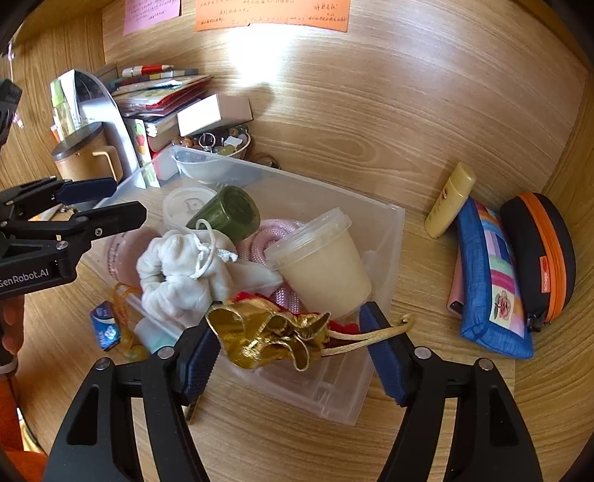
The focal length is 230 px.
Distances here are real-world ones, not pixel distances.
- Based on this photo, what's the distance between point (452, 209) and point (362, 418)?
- 0.235 m
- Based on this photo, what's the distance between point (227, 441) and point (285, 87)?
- 0.366 m
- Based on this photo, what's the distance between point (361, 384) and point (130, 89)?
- 0.407 m
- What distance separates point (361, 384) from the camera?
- 0.093 m
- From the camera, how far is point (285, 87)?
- 0.251 m
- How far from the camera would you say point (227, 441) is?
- 0.119 m
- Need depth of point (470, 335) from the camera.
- 0.148 m
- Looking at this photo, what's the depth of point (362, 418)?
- 0.139 m
